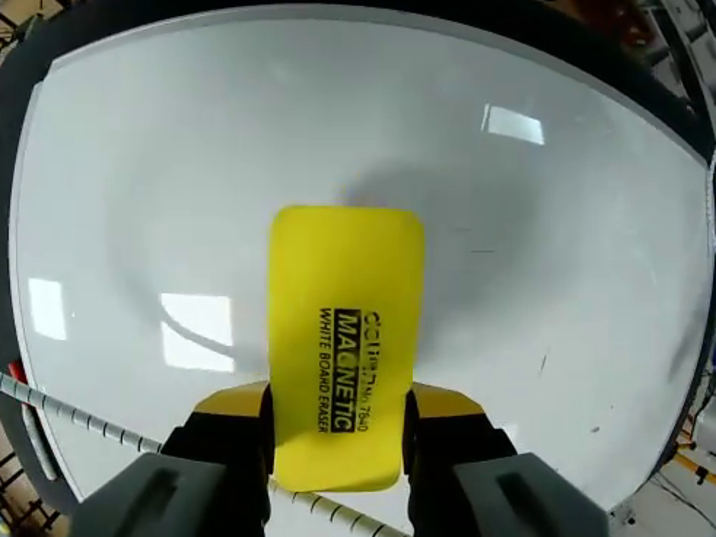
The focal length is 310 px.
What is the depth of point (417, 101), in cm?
16.6
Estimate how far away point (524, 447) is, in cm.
18.3
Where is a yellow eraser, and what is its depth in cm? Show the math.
Location: (346, 305)
Edge pixels: (267, 349), (416, 349)
Size in pixels = 416 - 267 = 149 px
Real size: about 4.5 cm
Depth = focal length * real size / size in pixels = 310 * 4.5 / 149 = 9.4 cm
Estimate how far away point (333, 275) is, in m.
0.09
